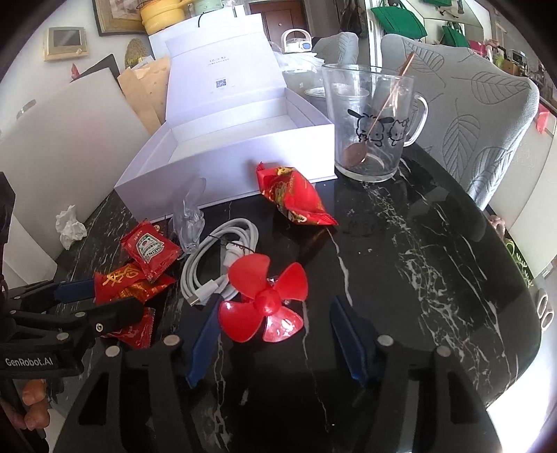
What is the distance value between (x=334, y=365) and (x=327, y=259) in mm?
73

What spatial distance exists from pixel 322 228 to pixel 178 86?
1.309 ft

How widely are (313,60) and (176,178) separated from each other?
38.0cm

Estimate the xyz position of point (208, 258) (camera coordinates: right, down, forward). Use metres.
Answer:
(-0.055, 0.014, 0.166)

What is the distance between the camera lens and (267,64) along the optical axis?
302mm

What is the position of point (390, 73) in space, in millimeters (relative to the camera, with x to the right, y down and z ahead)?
(113, -168, 142)

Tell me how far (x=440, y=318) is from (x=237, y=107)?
0.40m

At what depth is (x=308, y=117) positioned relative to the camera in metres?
0.23

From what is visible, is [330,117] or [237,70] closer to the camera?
[330,117]

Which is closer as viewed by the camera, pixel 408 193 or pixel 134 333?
pixel 134 333

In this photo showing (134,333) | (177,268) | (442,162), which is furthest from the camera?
(442,162)

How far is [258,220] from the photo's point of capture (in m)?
0.18

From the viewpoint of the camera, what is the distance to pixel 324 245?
0.514ft

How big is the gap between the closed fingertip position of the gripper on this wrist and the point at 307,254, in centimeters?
4.2

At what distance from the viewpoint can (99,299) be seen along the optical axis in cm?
11.7

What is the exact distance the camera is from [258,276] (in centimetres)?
10.9

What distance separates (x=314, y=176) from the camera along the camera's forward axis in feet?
0.66

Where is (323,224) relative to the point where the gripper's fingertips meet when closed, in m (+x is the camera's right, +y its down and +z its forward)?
(0.034, -0.049, 0.032)

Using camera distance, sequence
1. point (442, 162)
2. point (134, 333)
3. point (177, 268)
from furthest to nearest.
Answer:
point (442, 162), point (177, 268), point (134, 333)

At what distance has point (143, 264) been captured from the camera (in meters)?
0.15

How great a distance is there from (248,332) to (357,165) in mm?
168

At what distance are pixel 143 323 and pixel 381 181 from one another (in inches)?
9.56

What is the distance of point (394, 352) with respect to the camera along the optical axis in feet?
0.21

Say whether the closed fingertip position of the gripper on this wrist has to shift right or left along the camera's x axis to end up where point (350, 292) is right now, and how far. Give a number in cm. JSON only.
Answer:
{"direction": "right", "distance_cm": 4.6}

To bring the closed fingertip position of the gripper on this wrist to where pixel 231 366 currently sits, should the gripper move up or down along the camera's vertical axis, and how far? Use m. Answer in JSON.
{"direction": "down", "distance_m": 0.039}

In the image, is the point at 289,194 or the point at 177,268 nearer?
the point at 289,194

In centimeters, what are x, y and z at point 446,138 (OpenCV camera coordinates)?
(32.7, -19.9, 28.0)
